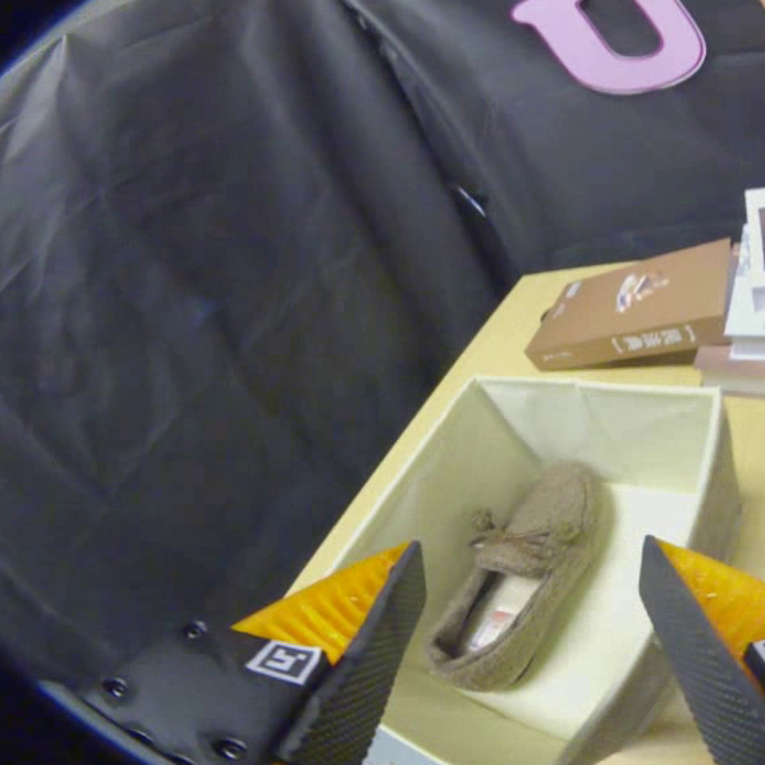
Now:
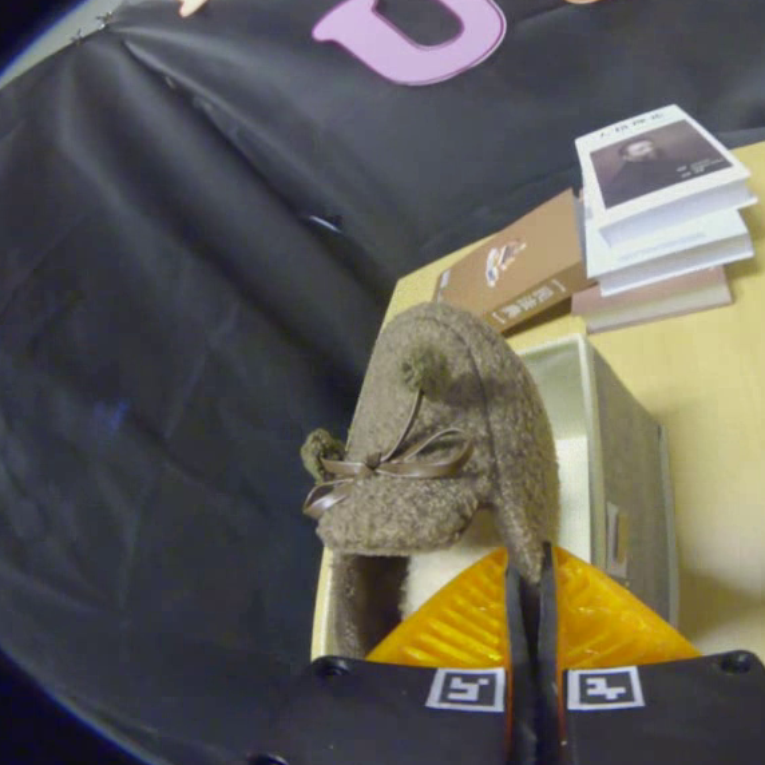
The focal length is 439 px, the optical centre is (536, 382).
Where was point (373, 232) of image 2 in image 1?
[515, 222]
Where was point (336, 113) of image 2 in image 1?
[519, 94]
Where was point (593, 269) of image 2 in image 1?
[731, 327]
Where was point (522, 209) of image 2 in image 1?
[669, 245]
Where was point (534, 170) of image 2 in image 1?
[692, 210]
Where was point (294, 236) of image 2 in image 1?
[439, 202]
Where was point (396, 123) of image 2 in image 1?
[576, 122]
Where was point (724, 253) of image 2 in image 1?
out of view
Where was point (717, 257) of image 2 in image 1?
out of view
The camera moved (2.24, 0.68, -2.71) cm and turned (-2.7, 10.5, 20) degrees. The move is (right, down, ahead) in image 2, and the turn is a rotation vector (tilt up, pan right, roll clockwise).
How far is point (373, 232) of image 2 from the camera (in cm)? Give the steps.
Match in image 1: (515, 222)
Lens distortion: too large to triangulate
Depth ≈ 88.8 cm
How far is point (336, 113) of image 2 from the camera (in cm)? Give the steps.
Match in image 1: (519, 94)
Lens distortion: too large to triangulate
Depth ≈ 64.4 cm
